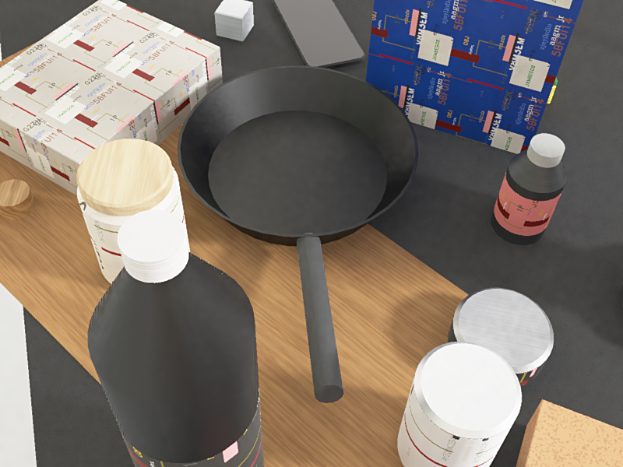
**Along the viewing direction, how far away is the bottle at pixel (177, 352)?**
363 millimeters.

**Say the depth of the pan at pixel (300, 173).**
784 millimeters.

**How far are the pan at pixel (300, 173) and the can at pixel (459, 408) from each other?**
347 millimeters.

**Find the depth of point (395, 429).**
615 millimeters.

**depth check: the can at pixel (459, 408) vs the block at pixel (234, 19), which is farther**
The block.

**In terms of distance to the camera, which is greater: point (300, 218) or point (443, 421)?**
Point (300, 218).

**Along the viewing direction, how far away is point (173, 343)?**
360 millimeters.

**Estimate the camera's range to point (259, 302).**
688 millimeters.

